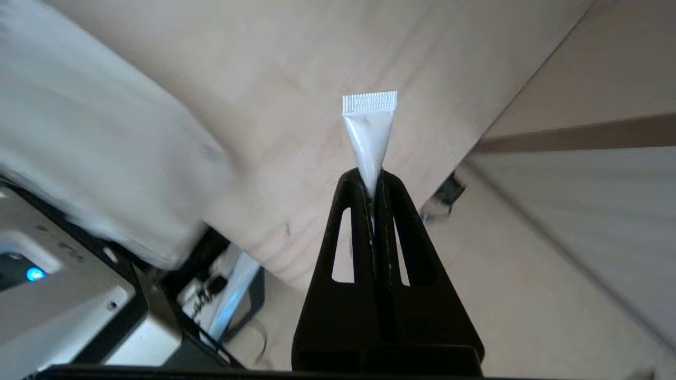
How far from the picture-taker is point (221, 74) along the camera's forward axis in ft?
0.796

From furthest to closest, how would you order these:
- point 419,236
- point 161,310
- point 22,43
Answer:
point 161,310 → point 22,43 → point 419,236

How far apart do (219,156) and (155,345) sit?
289mm

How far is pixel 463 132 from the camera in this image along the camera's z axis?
255 millimetres

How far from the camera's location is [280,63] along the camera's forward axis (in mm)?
245

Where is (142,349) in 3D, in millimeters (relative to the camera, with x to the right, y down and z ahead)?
(-230, 188, 392)

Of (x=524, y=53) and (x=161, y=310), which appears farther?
(x=161, y=310)

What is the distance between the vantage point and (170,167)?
9.74 inches

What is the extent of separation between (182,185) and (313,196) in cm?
9.7

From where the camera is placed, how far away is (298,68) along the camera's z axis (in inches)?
9.71

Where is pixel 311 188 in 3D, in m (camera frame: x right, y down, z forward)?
(-0.021, -0.001, 0.253)

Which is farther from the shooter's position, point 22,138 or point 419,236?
point 22,138

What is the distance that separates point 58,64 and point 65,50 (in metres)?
0.011

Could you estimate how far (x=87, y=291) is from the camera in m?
0.361

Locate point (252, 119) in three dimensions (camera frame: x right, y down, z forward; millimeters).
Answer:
(-63, -50, 247)

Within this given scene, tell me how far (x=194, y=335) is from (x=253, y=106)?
333 millimetres

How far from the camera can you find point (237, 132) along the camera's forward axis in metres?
0.247

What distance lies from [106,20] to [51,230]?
0.964 ft

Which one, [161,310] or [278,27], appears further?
[161,310]

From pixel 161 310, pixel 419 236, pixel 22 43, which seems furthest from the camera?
pixel 161 310

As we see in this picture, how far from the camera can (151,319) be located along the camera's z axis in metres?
0.398

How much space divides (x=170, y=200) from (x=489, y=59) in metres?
0.261

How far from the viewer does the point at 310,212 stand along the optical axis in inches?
10.02
